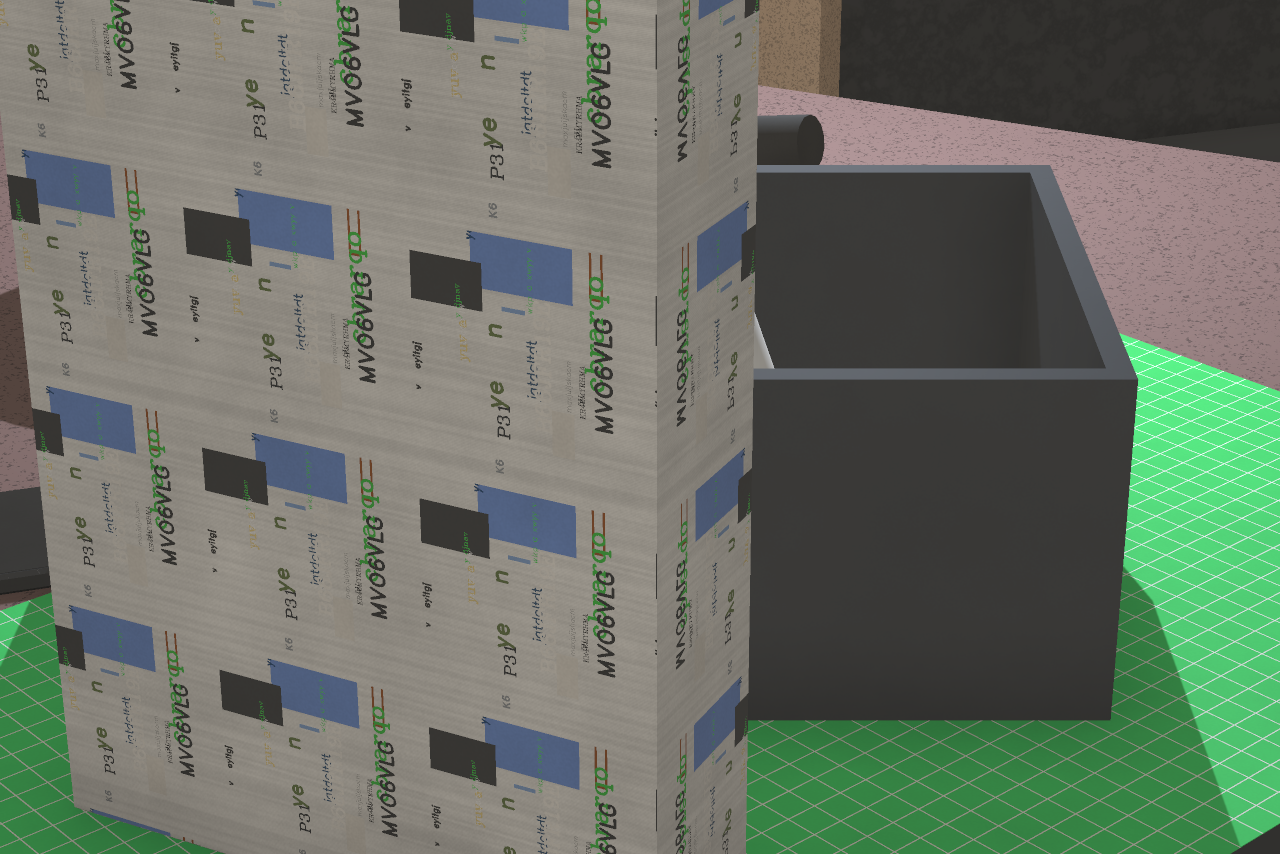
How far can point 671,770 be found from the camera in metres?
0.713

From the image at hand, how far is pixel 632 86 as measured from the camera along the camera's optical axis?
2.065 ft

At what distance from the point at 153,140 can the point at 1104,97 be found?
331.3 cm

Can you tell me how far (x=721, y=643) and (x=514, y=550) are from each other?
0.068m

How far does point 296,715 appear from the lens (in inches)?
29.83

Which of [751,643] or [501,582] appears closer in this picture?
[501,582]

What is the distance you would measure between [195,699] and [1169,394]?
48.3cm

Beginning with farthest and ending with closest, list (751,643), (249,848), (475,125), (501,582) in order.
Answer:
(751,643), (249,848), (501,582), (475,125)

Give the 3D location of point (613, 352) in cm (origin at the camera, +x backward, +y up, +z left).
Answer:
(-66.0, 1.8, 0.7)

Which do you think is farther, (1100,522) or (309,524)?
(1100,522)

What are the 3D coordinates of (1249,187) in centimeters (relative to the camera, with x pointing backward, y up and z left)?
(-133.1, 11.9, -30.3)

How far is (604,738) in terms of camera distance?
0.708m

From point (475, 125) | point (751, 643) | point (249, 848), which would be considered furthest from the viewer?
point (751, 643)

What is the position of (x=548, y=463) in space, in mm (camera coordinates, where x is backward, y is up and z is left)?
(-683, -9, 23)

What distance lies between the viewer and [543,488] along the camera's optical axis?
686 mm

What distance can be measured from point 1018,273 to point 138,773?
39.2 centimetres

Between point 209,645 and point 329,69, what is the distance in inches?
7.27

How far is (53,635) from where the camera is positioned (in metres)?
0.916

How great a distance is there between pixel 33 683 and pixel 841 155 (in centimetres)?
62.0

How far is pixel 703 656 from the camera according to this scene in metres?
0.718

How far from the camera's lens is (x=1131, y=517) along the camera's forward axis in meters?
0.996

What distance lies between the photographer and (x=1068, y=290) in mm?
895

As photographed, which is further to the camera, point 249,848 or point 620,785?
point 249,848
